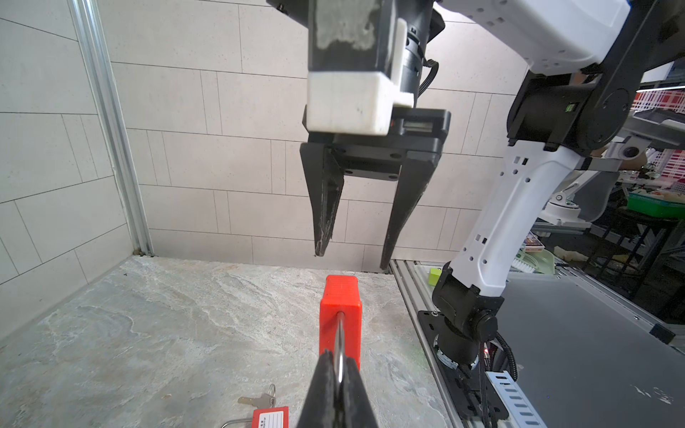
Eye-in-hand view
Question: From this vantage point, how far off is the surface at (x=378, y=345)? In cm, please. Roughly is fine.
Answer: 45 centimetres

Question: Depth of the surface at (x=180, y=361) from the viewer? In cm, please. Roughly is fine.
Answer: 39 centimetres

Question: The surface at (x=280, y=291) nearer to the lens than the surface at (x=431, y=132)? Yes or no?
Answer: no

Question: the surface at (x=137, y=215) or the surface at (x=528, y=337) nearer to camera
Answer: the surface at (x=528, y=337)

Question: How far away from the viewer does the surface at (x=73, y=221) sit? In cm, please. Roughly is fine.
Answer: 52 centimetres

